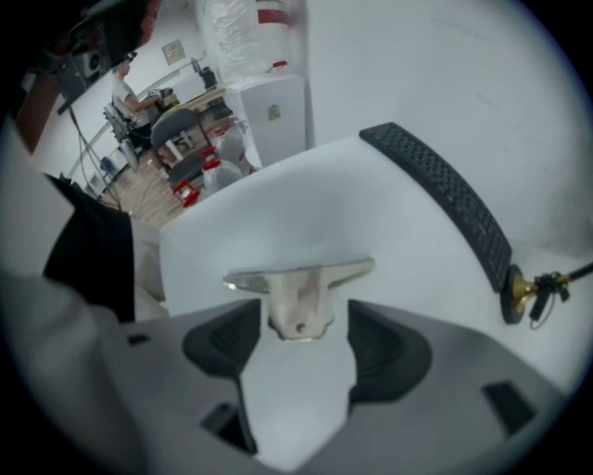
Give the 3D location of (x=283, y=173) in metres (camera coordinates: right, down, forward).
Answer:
(-0.029, -0.107, 0.231)

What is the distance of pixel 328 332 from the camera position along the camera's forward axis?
5.33 inches

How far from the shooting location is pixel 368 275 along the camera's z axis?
0.158 m

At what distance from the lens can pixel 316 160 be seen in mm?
241

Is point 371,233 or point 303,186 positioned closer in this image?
point 371,233

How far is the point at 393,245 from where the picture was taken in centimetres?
17.1

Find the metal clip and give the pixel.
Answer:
[299,289]

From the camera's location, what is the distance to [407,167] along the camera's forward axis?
21.7 centimetres

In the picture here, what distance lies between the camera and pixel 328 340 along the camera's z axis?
0.131 meters

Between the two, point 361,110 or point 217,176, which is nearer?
point 361,110

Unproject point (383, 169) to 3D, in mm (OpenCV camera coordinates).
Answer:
(159, -124, 228)

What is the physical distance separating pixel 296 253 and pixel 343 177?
151 millimetres

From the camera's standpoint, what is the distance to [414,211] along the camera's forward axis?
18.9 centimetres

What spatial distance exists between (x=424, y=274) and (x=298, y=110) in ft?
2.409

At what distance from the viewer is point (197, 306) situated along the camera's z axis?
149mm

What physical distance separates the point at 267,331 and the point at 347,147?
0.342 metres

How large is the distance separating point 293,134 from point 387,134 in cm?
50.5

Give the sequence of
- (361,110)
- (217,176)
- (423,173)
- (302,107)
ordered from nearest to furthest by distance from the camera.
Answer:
(423,173) → (361,110) → (302,107) → (217,176)
